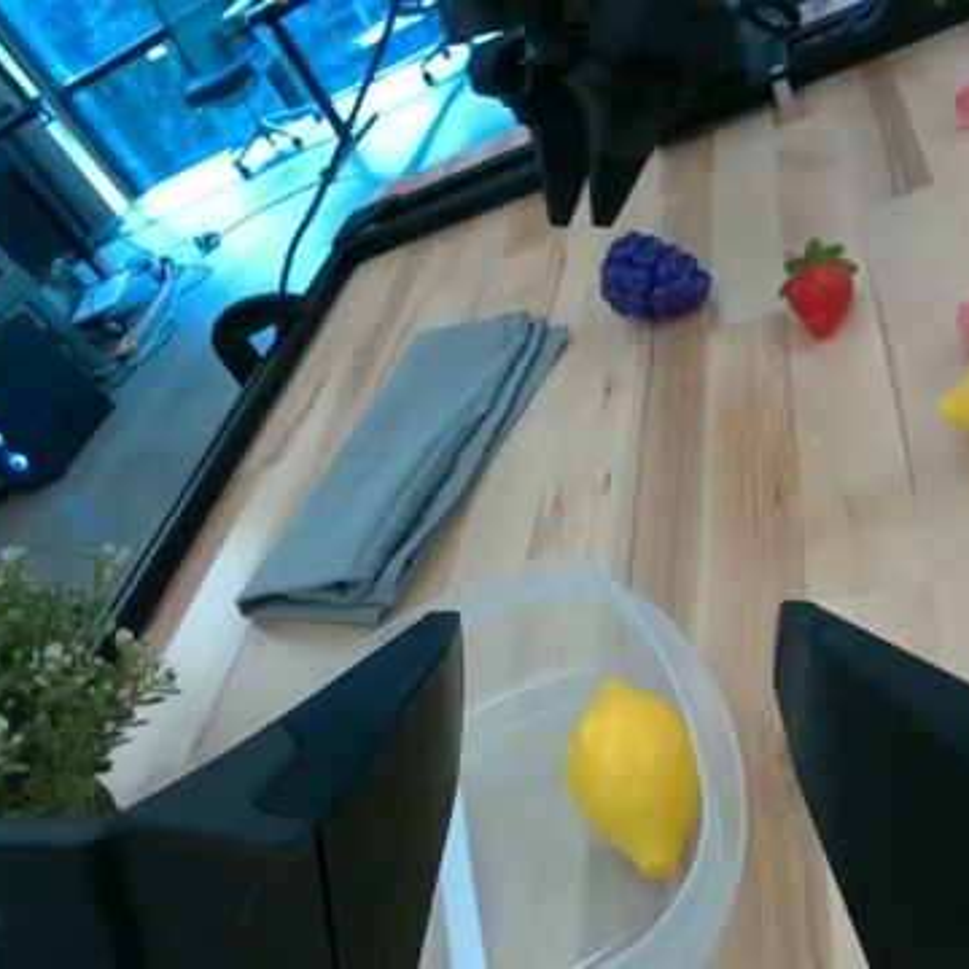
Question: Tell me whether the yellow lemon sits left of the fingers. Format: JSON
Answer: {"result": false}

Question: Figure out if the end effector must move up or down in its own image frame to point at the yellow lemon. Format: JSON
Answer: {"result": "down"}

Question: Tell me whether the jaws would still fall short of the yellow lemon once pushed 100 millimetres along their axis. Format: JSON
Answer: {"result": true}

